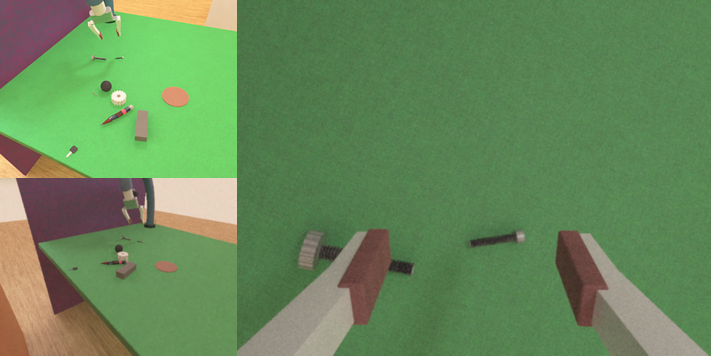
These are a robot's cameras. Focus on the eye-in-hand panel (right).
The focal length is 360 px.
1. Compute the depth of the bolt at x=498, y=240 in camera coordinates. (Unit: m)
0.24 meters
2. Give me the range from the camera to pixel x=443, y=276. (Unit: m)
0.24 meters
3. Distance of pixel x=469, y=297 from the lens in m?
0.24 meters
4. Using depth, how far is the bolt at x=498, y=240 from pixel x=261, y=237 in m?
0.15 meters
5. Less than 0.41 meters from the camera: is that where pixel x=446, y=182 is? (yes/no)
yes
6. Say how far pixel x=469, y=297 is from pixel x=357, y=353. (Unit: m)
0.08 meters
